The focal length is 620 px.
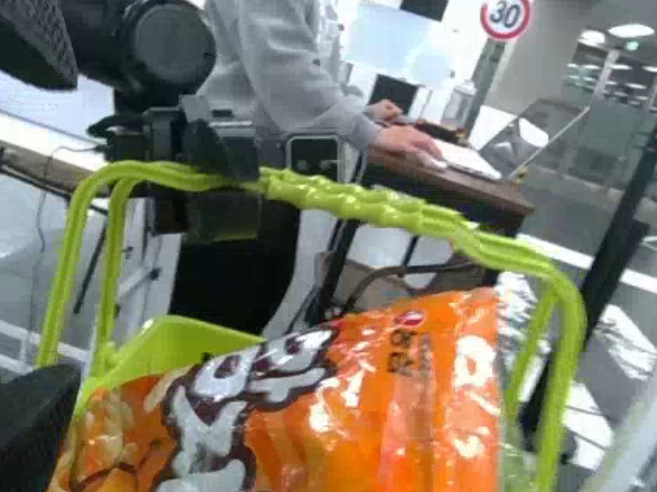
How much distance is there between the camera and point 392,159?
3.898 feet

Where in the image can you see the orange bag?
(323,461)

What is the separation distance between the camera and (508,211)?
3.859ft

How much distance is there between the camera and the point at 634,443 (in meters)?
0.335

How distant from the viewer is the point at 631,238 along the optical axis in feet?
5.996

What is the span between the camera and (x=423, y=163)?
47.81 inches

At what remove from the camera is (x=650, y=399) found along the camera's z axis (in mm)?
331
